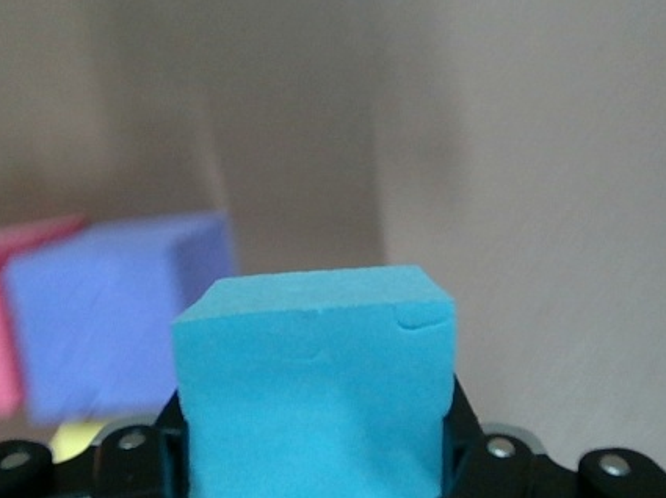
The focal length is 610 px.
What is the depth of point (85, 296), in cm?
20.6
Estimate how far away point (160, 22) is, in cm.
25.6
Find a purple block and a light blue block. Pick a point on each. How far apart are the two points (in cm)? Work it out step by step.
Purple block: pixel (96, 298), depth ≈ 20.6 cm
Light blue block: pixel (315, 375), depth ≈ 12.1 cm
Difference in the image plane ≈ 8.1 cm
Depth difference = 20.6 − 12.1 = 8.5 cm
Total distance = √(difference in the image plane² + depth difference²) = √(8.1² + 8.5²) = 11.7 cm
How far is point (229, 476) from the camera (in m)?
0.121
